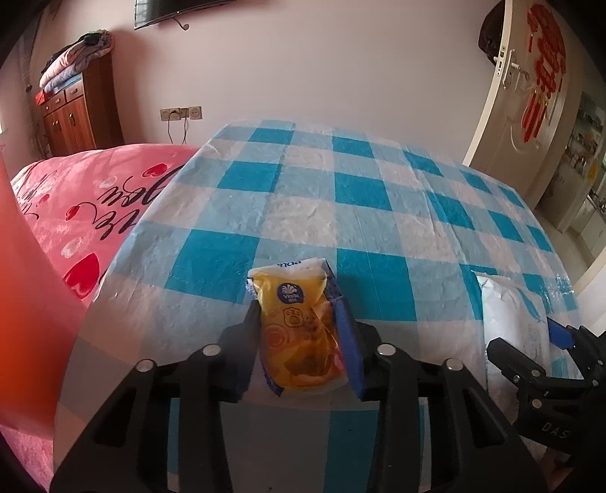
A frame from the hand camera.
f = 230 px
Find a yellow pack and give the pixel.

<299, 334>

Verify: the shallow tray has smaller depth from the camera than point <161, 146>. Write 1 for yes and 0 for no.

There isn't a shallow tray in this view.

